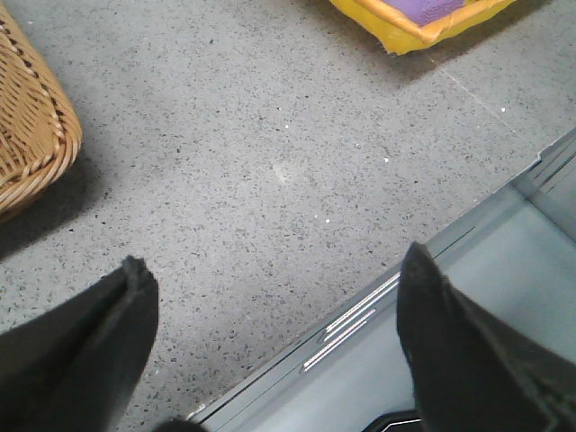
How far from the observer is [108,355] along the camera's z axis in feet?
0.274

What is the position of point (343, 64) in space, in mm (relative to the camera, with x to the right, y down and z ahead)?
(47, -114, 382)

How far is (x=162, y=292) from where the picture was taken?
0.890ft

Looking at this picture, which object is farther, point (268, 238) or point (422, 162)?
point (422, 162)

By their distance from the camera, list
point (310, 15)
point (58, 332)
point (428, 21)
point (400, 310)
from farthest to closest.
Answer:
1. point (310, 15)
2. point (428, 21)
3. point (400, 310)
4. point (58, 332)

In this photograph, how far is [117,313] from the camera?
0.087 meters

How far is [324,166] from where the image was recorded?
0.328 m

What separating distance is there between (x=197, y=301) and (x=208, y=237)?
4.3cm

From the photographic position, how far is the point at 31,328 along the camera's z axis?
7.5 cm

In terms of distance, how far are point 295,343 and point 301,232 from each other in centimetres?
7.2

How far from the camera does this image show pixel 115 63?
363mm

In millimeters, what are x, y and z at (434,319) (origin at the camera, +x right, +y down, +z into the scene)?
(31, 26, 95)

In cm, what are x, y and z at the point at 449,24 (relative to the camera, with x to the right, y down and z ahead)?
(11.1, -11.8, 30.7)

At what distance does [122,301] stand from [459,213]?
273mm

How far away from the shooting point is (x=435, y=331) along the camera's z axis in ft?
0.307

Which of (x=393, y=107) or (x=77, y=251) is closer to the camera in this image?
(x=77, y=251)

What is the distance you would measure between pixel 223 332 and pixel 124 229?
0.095 m

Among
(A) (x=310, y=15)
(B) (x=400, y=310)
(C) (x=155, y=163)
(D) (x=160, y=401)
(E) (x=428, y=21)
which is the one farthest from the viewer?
(A) (x=310, y=15)

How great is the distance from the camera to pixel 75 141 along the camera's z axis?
242 millimetres

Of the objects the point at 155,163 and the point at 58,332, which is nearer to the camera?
the point at 58,332

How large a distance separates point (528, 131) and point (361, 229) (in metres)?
0.171

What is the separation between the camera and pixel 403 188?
32.3 cm

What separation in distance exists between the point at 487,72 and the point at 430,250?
7.12 inches
